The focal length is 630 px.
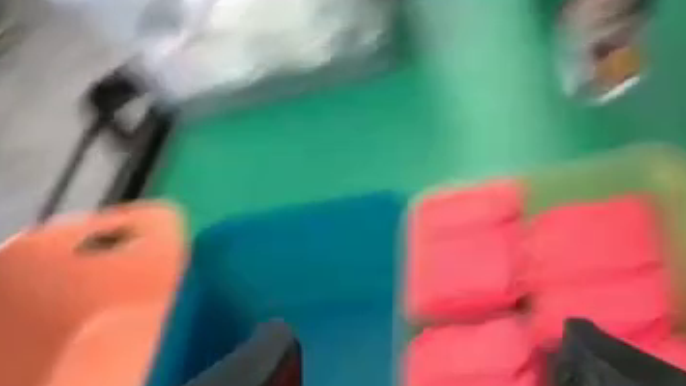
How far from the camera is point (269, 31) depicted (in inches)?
23.57

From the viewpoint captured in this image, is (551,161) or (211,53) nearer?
(551,161)

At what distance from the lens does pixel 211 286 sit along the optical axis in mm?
367

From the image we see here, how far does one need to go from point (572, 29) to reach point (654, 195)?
105mm

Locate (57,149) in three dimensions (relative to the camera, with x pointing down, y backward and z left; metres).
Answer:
(-0.196, -2.982, 1.325)

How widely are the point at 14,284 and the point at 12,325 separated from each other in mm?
28

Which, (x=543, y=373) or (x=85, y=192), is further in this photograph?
(x=85, y=192)

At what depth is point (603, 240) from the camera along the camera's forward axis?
0.793 ft

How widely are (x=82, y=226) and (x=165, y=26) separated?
0.821 feet

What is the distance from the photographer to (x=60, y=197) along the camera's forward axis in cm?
264.5

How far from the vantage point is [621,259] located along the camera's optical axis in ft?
0.765

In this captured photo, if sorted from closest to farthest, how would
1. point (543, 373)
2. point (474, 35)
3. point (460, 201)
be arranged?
point (543, 373) → point (460, 201) → point (474, 35)

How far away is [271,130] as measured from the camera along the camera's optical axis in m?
0.599

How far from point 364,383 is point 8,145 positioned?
335.9cm

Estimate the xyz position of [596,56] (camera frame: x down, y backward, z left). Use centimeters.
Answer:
(-7.2, -33.4, -13.5)

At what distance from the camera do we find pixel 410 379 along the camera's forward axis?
230 mm

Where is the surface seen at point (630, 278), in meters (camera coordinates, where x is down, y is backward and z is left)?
(0.032, -0.226, -0.107)

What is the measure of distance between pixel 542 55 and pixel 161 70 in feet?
1.186

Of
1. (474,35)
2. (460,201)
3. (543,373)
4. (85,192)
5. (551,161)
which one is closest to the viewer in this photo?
(543,373)

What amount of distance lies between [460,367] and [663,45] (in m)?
0.346

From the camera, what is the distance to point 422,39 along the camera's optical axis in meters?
0.607

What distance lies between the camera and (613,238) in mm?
241

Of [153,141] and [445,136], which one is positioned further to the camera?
[153,141]
